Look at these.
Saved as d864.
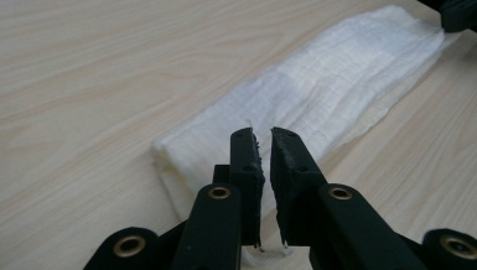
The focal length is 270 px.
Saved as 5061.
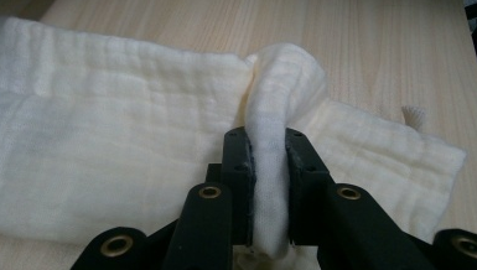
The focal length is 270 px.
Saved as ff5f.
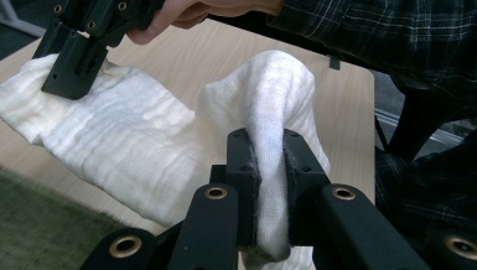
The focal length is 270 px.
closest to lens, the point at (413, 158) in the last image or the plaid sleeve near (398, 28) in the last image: the plaid sleeve near (398, 28) in the last image
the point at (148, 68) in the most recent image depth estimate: 462 mm
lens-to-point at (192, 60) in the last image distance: 497 mm
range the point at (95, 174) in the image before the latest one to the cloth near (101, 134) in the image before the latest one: 18 mm
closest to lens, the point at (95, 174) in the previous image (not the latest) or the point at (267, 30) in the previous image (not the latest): the point at (95, 174) in the previous image (not the latest)
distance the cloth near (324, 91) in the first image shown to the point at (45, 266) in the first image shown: 195 mm
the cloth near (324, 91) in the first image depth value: 201 mm
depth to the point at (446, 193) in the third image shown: 381 mm
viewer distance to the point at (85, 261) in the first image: 126 mm
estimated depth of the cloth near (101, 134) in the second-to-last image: 116 mm
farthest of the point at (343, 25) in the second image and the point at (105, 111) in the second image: the point at (343, 25) in the second image
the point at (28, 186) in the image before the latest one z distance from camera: 104 mm
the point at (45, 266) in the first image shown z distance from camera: 122 mm
